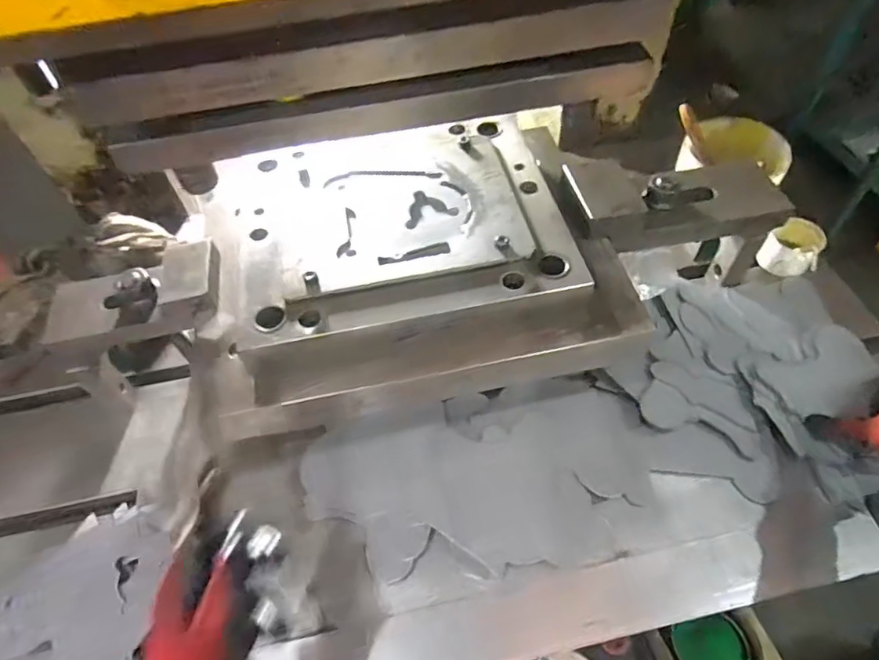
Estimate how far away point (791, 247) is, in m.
0.699
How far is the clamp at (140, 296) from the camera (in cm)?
56.9
